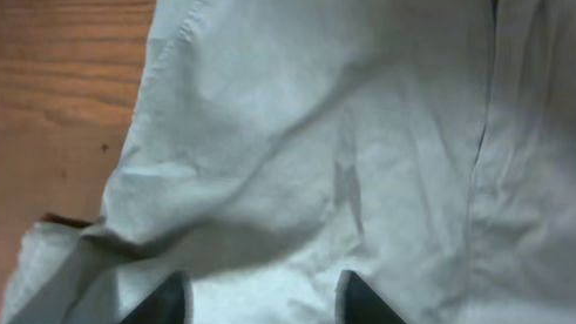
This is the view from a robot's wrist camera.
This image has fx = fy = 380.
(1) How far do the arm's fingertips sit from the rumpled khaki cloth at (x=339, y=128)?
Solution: The distance from the fingertips to the rumpled khaki cloth at (x=339, y=128) is 16.5 cm.
